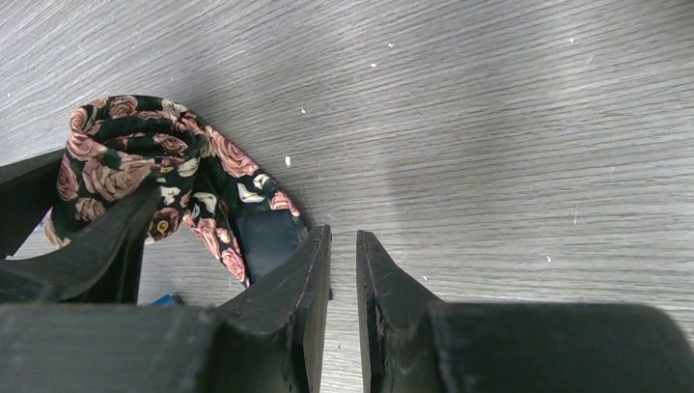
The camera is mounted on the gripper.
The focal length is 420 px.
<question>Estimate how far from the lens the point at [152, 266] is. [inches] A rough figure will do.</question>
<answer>approx. 12 in</answer>
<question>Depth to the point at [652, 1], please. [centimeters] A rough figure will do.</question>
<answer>approx. 13 cm</answer>
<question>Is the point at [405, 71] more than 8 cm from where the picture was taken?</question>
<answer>yep</answer>
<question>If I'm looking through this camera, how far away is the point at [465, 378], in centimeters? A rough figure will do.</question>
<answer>approx. 3 cm</answer>
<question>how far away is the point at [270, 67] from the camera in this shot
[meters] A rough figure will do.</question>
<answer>approx. 0.21 m</answer>
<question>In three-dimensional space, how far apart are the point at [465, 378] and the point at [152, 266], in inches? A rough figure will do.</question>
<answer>approx. 13 in</answer>
